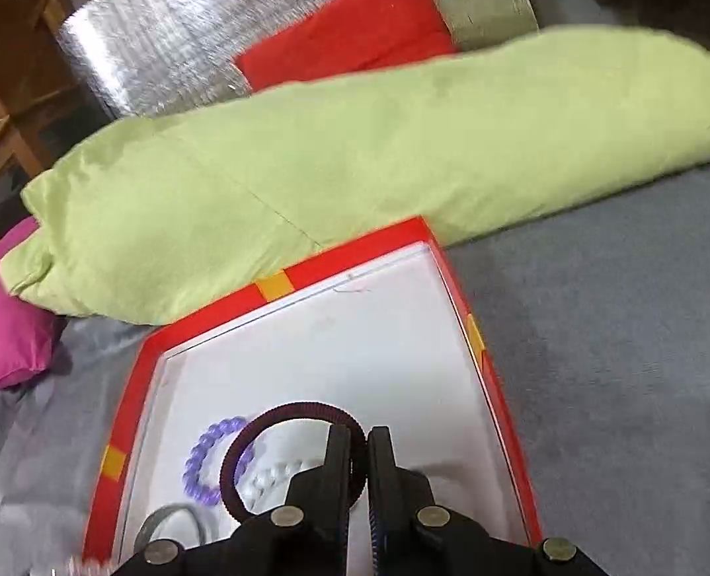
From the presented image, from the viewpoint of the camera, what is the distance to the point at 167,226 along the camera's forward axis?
0.337 metres

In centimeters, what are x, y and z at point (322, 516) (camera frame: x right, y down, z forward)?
(-0.7, 5.1, 8.0)

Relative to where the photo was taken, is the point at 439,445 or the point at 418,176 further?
the point at 418,176

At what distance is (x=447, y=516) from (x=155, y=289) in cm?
36.9

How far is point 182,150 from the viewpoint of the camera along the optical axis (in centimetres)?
33.5

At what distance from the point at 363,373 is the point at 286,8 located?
80.2 centimetres

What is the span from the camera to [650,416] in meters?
0.143

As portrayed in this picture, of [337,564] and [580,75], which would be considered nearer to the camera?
[337,564]

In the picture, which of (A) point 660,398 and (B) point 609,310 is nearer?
(A) point 660,398

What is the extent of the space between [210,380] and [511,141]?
0.924 ft

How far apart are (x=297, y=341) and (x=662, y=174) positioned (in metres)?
0.310

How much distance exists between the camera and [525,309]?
0.222 m

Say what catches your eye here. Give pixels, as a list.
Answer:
- dark maroon ring bracelet (273, 426)

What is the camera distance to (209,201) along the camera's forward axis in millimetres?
325

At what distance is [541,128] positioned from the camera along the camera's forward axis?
0.247 metres

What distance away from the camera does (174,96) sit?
2.681ft

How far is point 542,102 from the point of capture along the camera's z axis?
248mm

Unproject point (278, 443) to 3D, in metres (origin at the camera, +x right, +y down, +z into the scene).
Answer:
(-0.044, 0.088, 0.216)
